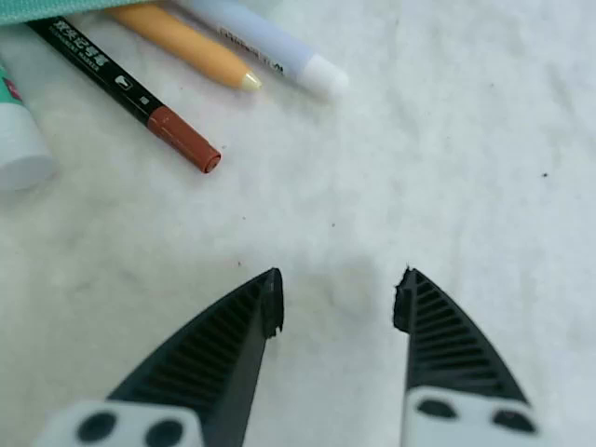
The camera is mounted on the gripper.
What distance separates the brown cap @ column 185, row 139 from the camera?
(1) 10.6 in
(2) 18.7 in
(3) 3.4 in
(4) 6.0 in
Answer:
(4) 6.0 in
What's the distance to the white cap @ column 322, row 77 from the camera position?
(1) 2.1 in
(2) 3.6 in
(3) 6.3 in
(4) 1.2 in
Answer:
(3) 6.3 in
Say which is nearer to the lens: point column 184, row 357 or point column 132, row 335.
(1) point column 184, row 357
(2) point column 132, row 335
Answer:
(1) point column 184, row 357
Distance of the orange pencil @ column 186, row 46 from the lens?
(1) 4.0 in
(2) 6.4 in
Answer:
(2) 6.4 in
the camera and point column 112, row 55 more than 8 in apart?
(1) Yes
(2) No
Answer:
(2) No
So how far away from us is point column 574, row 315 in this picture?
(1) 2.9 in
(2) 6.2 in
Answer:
(2) 6.2 in
